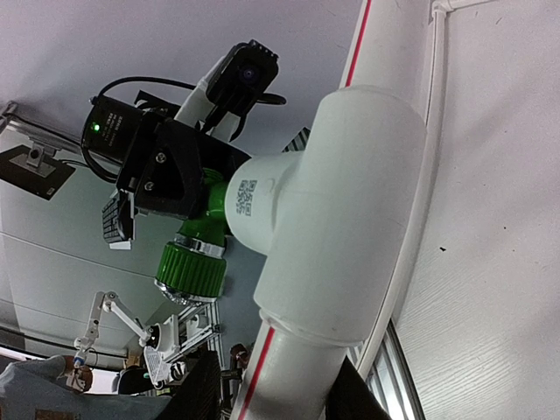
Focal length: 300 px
Comparing the surface at x=41, y=325 with the surface at x=280, y=49, the nearer to the camera is the surface at x=280, y=49.
Depth-wise, of the surface at x=275, y=123 and the surface at x=402, y=78, the nearer is the surface at x=402, y=78.
The depth at the surface at x=311, y=12 is 530 mm.
From the lens, the surface at x=497, y=318 is about 311 mm away.
